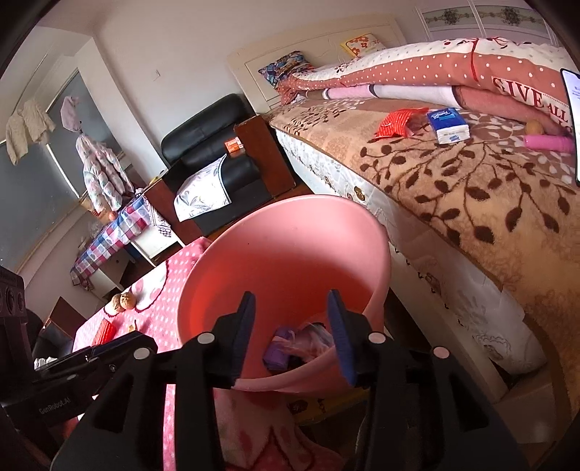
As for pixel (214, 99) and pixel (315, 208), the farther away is pixel (214, 99).
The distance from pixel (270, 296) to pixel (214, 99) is 1921 mm.
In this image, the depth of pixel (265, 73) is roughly 1406 mm.
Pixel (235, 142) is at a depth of 1496 mm.
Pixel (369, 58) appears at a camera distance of 468 mm.
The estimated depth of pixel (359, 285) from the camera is 299 mm.
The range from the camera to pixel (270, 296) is 327 mm.
